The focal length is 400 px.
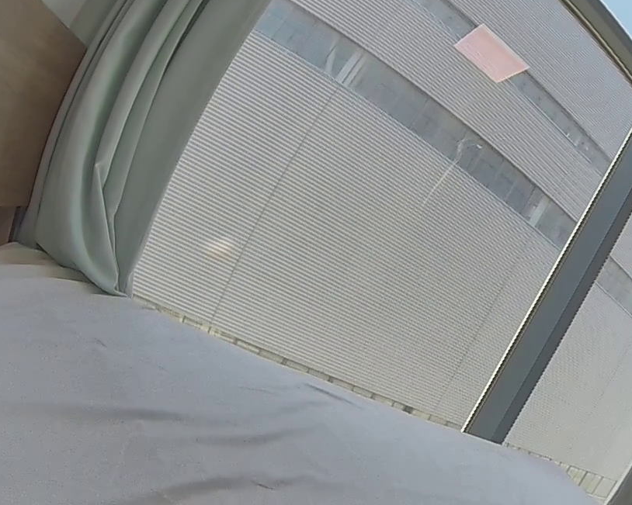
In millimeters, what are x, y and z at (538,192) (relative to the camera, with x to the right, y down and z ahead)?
(785, -261, 1369)

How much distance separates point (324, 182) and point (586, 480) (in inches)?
69.50

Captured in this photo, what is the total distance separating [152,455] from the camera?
473 mm

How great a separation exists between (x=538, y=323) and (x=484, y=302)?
9.20 inches

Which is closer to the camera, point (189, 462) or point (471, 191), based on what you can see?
point (189, 462)

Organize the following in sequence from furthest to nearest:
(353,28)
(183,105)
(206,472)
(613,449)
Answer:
(613,449) > (353,28) > (183,105) > (206,472)

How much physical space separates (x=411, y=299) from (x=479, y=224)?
35.3 centimetres

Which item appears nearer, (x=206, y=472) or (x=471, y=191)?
(x=206, y=472)

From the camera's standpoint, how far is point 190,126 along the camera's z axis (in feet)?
3.376

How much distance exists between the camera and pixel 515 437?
1.316 meters

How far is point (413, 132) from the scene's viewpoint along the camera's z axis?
128.8 cm

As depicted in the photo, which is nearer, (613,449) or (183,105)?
(183,105)

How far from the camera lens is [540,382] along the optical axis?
1315mm

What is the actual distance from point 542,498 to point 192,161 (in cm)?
134.8

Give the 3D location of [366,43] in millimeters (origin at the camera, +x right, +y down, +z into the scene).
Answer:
(111, -637, 1243)

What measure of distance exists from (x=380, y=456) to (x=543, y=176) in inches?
46.50

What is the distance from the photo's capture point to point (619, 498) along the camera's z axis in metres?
1.297

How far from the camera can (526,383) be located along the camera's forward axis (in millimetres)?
1262

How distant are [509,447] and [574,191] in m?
1.054

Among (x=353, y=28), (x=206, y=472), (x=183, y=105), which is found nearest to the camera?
(x=206, y=472)

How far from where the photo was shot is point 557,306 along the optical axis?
129.3 cm

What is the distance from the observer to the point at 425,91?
1285 millimetres

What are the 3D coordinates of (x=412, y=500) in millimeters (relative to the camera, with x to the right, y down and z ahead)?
(145, 428, 605)
